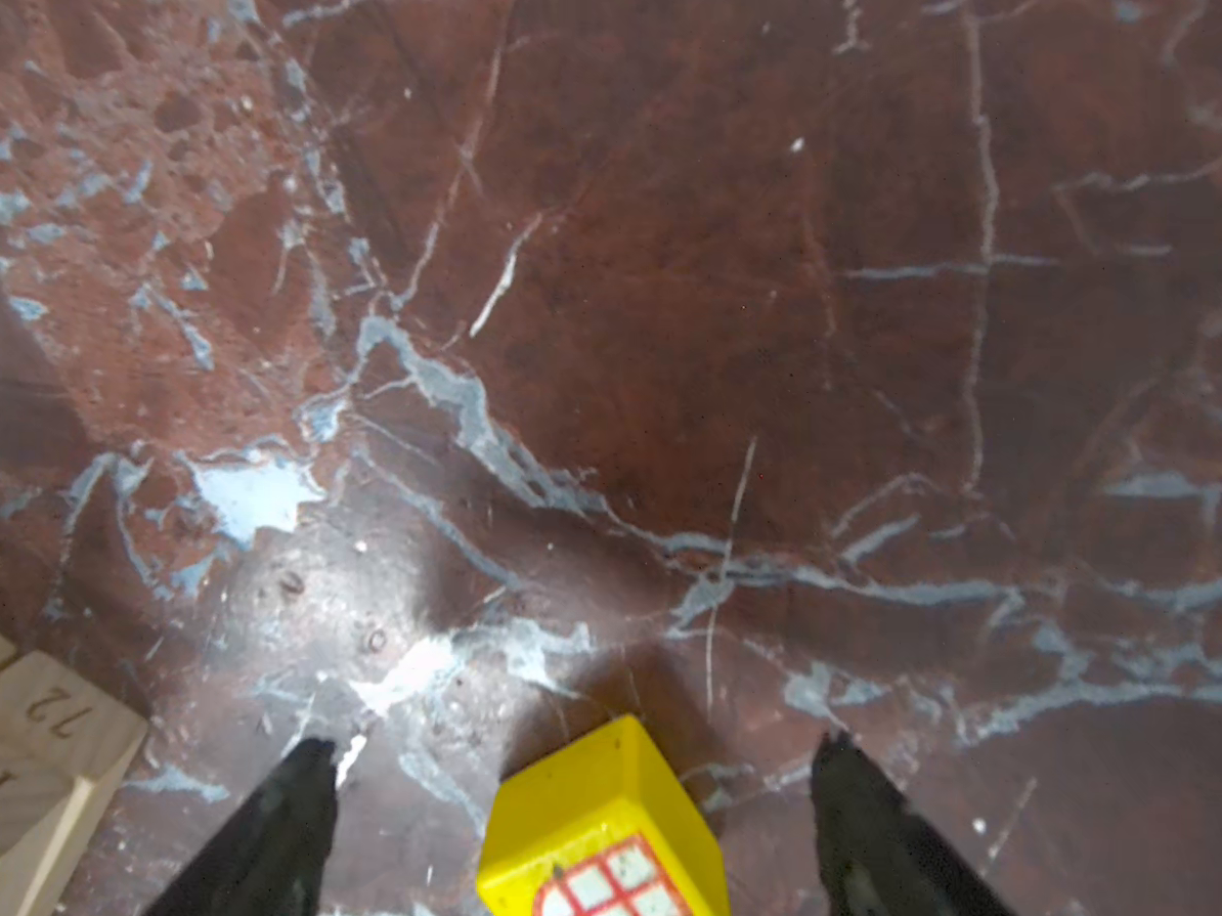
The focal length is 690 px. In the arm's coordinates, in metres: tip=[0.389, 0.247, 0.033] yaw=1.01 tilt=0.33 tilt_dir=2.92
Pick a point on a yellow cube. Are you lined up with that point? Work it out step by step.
Yellow cube: at (603, 855)
Where the gripper would land: (573, 672)
Gap right in the image ≈ 0.005 m
Gap up in the image ≈ -0.016 m
Image right, in the arm's axes = (cos(yaw), sin(yaw)) = (cos(1.01), sin(1.01)) = (0.532, 0.847)
Image up, in the arm's axes = (-sin(yaw), cos(yaw)) = (-0.847, 0.532)
Move = gap right × image right + gap up × image up = 0.005 × (0.532, 0.847) + (-0.016) × (-0.847, 0.532) = (0.016, -0.004) m
Goal = tip + move = (0.389, 0.247) + (0.016, -0.004) = (0.405, 0.243) m
Length of the move = √(0.016² + (-0.004)²) = 0.016 m
Lined up (within 0.02 m)? 0.016 < 0.02, so yes
